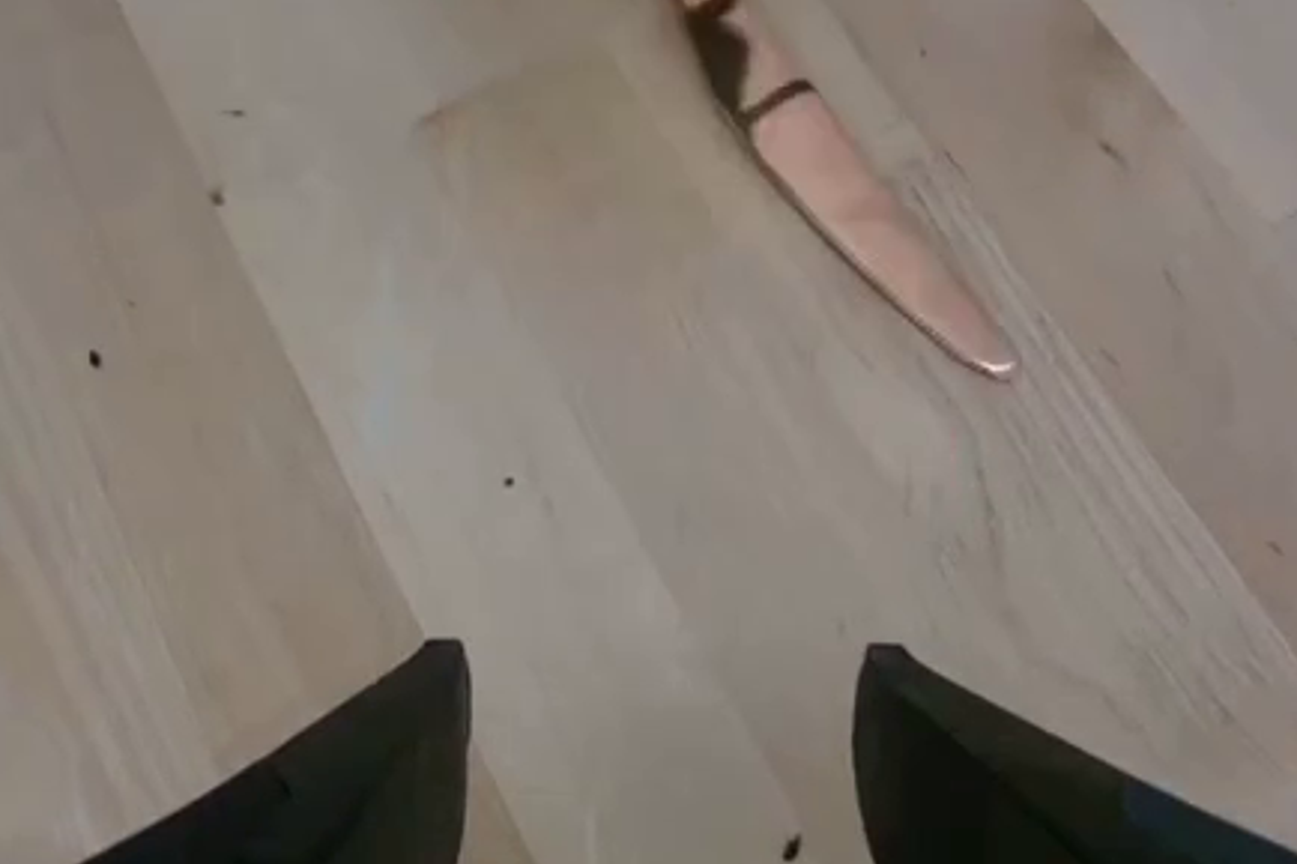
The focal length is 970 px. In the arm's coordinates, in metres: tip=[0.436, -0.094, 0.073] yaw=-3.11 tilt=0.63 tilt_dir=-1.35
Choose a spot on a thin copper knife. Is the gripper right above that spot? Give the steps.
Thin copper knife: pixel (796, 142)
Spot straight below the gripper: (684, 711)
Error right in the image ≈ 0.028 m
Error up in the image ≈ 0.119 m
Image right, in the arm's axes = (cos(yaw), sin(yaw)) = (cos(-3.11), sin(-3.11)) = (-1.000, -0.032)
Image up, in the arm's axes = (-sin(yaw), cos(yaw)) = (0.032, -1.000)
Move = error right · image right + error up · image up = 0.028 · (-1.000, -0.032) + 0.119 · (0.032, -1.000) = (-0.024, -0.120) m
Target = tip + move = (0.436, -0.094) + (-0.024, -0.120) = (0.412, -0.214) m
Length of the move = √((-0.024)² + (-0.120)²) = 0.122 m
Lined up (within 0.02 m)? 0.122 ≥ 0.02, so no
